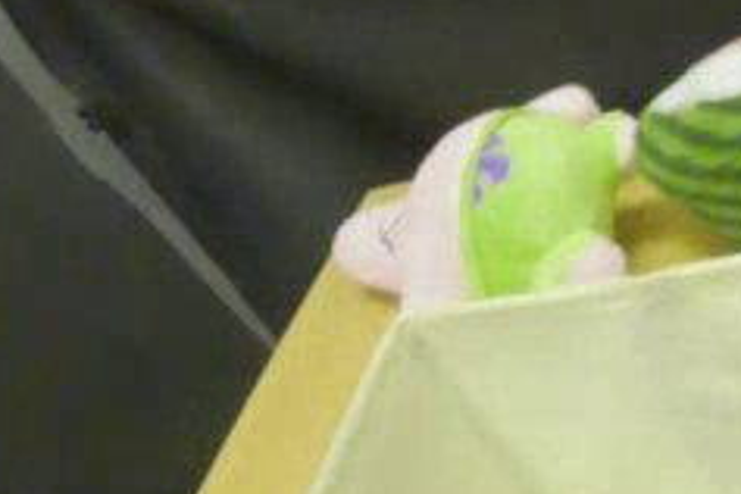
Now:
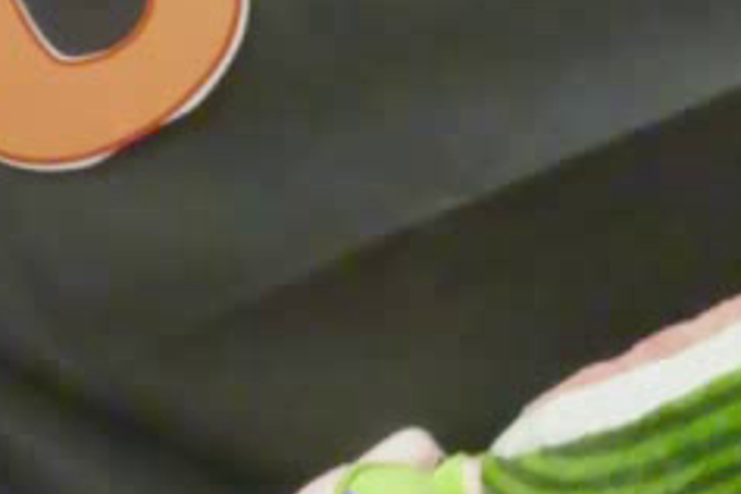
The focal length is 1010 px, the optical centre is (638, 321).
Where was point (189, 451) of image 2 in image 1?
[344, 100]
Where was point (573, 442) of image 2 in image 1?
[735, 98]
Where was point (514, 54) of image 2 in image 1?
out of view
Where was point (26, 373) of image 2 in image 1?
[189, 36]
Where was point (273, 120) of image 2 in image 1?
out of view
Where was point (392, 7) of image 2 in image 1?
out of view
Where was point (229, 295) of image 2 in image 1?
out of view
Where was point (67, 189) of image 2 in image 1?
out of view
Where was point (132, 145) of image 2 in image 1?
out of view
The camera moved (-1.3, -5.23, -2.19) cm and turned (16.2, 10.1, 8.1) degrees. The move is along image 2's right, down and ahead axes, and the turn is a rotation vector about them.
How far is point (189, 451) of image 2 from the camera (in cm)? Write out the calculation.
Same point in image 1: (344, 100)
Lens distortion: too large to triangulate
Depth by eye ≈ 81.0 cm
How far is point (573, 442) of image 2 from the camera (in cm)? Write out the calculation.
Same point in image 1: (735, 98)
Lens distortion: too large to triangulate
Depth by eye ≈ 49.1 cm
